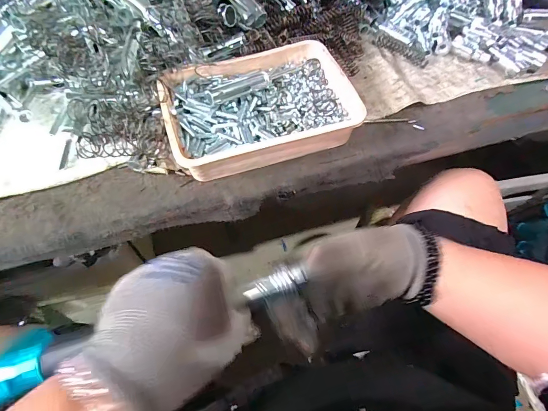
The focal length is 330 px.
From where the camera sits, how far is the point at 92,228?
0.327 meters

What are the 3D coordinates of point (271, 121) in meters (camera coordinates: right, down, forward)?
(-0.003, -0.092, 0.367)

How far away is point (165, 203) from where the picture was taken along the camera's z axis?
33.6cm

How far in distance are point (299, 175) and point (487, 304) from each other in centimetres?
20.9

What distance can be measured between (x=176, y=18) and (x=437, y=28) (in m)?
0.334

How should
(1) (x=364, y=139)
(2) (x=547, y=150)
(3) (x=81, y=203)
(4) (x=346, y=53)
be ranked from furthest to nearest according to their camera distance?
(2) (x=547, y=150), (4) (x=346, y=53), (1) (x=364, y=139), (3) (x=81, y=203)

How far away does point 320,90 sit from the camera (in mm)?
391

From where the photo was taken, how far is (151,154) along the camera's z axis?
35.2cm

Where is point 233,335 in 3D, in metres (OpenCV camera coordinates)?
(-0.028, 0.090, 0.231)

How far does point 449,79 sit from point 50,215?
48.8 centimetres

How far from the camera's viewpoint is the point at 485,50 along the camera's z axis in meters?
0.445

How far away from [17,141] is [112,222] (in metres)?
0.160

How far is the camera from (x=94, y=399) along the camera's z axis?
0.173 meters

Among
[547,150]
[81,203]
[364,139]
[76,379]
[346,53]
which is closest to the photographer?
[76,379]

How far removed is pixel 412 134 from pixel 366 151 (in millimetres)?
59

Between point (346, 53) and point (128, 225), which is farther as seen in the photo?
point (346, 53)

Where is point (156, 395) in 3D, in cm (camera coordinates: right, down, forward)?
(-6.6, 10.5, 18.6)

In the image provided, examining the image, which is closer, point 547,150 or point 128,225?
point 128,225

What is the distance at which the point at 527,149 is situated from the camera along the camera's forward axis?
885mm

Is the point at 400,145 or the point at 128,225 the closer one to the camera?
the point at 128,225

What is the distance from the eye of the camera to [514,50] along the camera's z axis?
443 millimetres

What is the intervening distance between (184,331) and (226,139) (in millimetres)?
202

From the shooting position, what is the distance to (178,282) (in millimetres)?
216
